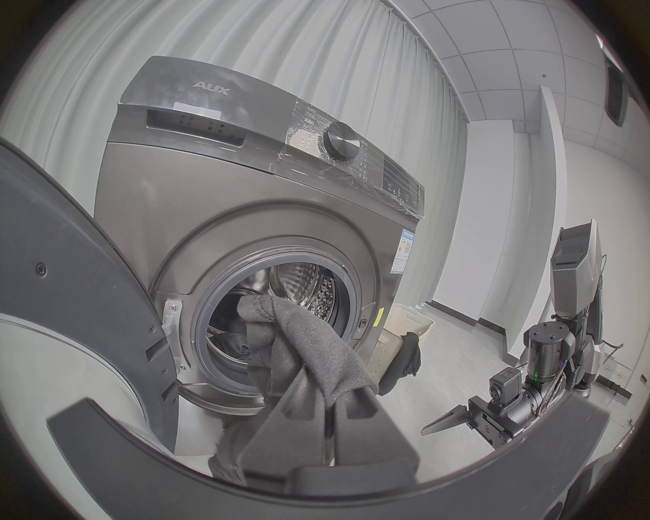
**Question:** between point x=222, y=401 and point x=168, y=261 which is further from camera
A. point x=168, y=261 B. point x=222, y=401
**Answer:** B

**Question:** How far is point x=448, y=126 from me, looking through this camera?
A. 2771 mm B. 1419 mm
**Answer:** B

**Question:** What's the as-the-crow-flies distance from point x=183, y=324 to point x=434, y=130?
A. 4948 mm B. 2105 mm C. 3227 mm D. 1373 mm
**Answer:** B

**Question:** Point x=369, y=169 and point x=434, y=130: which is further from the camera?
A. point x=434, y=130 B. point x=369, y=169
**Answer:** A

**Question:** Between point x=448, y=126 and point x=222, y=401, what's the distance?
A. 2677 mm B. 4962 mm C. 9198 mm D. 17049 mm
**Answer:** A

